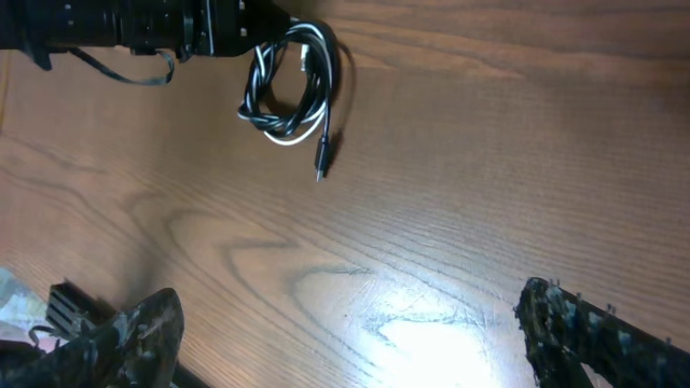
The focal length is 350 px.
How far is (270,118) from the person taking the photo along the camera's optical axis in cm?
34.5

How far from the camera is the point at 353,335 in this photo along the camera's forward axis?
0.318 m

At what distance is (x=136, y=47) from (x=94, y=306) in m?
0.456

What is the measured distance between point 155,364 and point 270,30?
0.985 feet

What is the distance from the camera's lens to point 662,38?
218mm

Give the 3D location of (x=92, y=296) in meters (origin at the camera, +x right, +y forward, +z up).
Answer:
(-0.391, 0.542, -0.164)

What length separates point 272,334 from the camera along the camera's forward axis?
0.364 meters

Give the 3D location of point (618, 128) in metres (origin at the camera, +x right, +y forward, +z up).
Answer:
(0.182, 0.227, 0.042)

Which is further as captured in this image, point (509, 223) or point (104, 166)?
point (104, 166)

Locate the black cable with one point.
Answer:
[259,86]

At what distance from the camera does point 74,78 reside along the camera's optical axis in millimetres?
584

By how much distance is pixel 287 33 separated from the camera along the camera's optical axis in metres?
0.336

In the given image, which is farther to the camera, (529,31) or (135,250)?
(135,250)

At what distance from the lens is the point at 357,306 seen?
31.7 centimetres

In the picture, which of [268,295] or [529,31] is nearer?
[529,31]

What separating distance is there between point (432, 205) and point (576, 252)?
0.340 ft

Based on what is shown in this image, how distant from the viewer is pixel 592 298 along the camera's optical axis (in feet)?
0.760

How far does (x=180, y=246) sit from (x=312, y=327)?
21.1cm

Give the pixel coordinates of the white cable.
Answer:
(287, 142)
